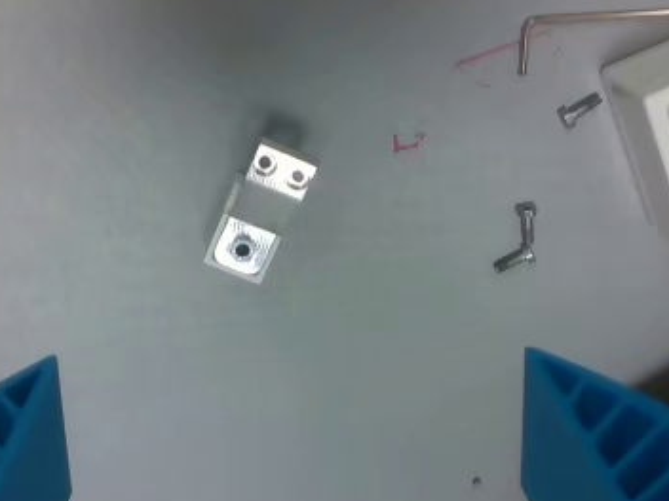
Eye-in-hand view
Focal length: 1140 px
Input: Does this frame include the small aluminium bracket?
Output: yes
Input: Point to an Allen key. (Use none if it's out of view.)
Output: (601, 16)
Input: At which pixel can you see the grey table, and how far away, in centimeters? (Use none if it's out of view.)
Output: (50, 118), 33 cm
